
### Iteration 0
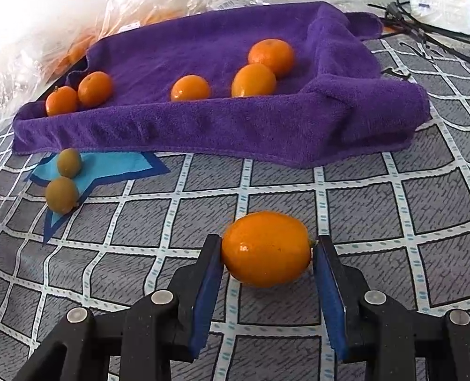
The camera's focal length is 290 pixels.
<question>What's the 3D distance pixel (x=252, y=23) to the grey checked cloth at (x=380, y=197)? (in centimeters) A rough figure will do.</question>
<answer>approx. 27cm</answer>
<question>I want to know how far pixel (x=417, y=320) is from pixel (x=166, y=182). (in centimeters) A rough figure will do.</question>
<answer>approx. 16cm</answer>
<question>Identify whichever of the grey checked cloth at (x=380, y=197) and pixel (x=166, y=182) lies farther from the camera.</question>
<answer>pixel (x=166, y=182)</answer>
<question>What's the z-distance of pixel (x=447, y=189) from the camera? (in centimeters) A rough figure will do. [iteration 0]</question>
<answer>approx. 12cm</answer>
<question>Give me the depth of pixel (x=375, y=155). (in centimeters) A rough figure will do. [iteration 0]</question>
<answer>approx. 16cm</answer>

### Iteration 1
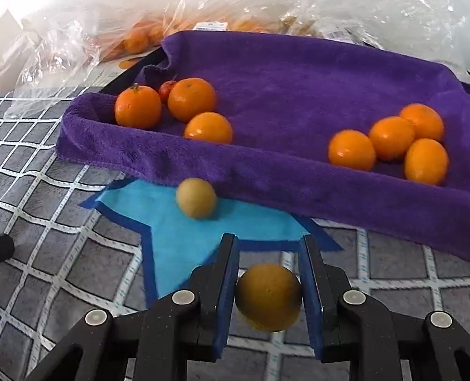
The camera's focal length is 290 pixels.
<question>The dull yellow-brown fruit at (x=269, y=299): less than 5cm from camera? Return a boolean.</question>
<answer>false</answer>
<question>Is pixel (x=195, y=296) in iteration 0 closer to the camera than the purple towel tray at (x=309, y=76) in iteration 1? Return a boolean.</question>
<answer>true</answer>

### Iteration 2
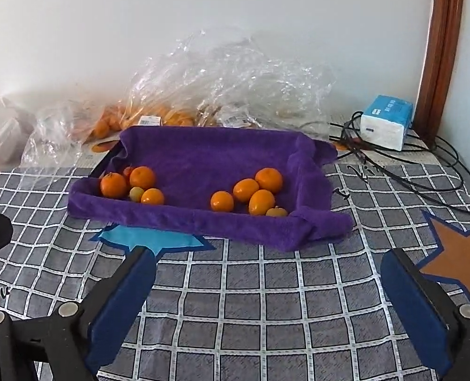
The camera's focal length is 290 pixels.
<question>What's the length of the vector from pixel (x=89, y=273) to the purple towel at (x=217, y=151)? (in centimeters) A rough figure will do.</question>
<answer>approx. 30cm</answer>
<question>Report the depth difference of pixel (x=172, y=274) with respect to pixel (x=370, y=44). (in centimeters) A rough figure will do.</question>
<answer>approx. -20cm</answer>
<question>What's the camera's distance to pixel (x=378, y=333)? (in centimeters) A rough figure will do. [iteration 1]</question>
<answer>approx. 6cm</answer>
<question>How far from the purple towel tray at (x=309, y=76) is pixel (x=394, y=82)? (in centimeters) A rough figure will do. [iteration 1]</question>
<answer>approx. 9cm</answer>
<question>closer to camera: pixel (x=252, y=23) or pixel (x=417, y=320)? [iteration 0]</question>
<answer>pixel (x=417, y=320)</answer>
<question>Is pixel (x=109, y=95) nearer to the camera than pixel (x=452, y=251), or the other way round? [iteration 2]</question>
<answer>pixel (x=452, y=251)</answer>
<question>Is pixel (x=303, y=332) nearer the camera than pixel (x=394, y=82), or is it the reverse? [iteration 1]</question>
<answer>pixel (x=303, y=332)</answer>
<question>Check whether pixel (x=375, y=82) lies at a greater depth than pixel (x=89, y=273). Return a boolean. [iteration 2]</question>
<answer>true</answer>
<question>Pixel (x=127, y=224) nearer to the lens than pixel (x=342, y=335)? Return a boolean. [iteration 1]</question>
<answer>false</answer>
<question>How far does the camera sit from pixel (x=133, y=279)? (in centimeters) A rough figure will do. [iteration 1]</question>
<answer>approx. 15cm</answer>
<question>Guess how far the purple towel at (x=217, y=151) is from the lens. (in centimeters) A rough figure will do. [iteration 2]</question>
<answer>approx. 51cm</answer>
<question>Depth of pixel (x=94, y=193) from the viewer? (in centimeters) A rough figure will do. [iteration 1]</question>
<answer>approx. 20cm</answer>
